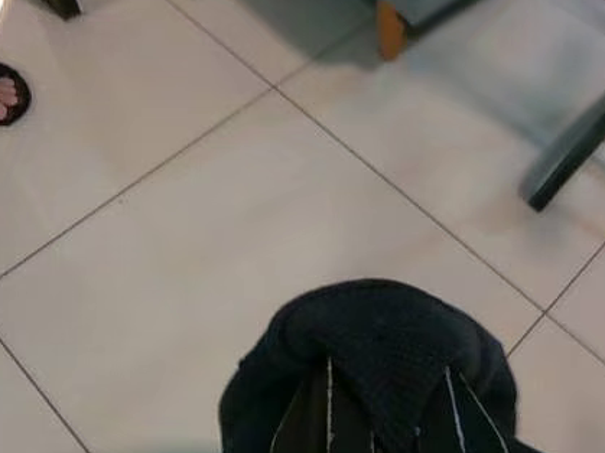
the black garment at (389, 332) z distance from camera - 89 millimetres
the spot at pixel (285, 342) observed depth - 98 millimetres
distance camera to the spot at pixel (25, 261) - 869 millimetres
lens-to-spot at pixel (6, 98) distance - 963 millimetres
additional distance the spot at pixel (78, 160) beyond the spot at pixel (373, 421) - 879 millimetres
